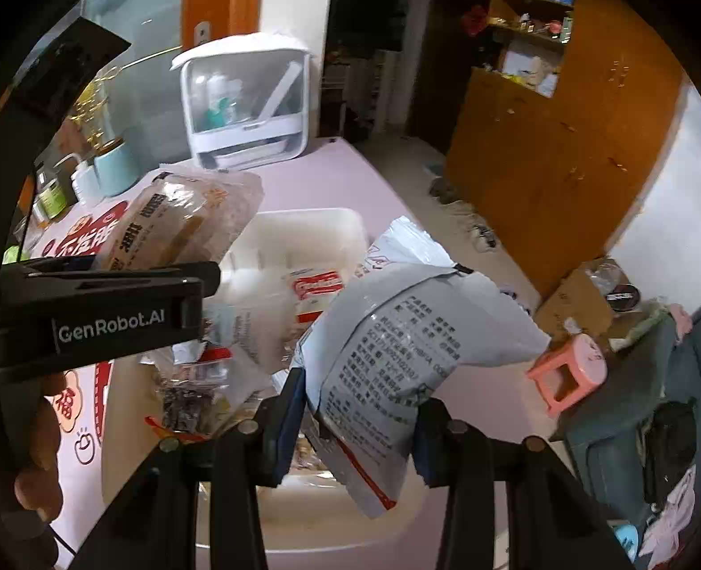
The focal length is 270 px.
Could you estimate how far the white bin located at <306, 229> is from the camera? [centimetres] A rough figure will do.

~32 centimetres

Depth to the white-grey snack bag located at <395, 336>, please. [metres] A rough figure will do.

~0.09 metres

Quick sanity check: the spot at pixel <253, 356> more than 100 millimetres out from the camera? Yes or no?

yes

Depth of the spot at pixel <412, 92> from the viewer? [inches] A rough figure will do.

~99 inches

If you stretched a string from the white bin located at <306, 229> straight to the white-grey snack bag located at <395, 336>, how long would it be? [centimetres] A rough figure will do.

~25 centimetres

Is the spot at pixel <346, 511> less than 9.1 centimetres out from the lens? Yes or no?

no

